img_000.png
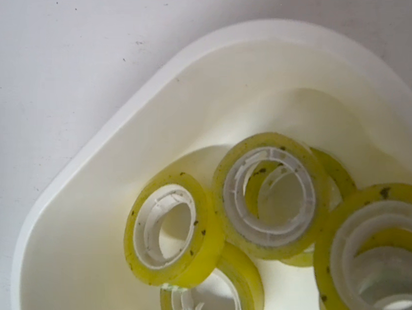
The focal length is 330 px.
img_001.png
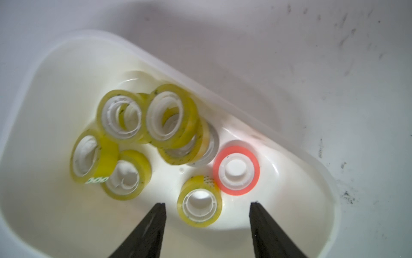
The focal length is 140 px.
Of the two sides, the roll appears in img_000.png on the right.
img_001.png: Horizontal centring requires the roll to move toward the right.
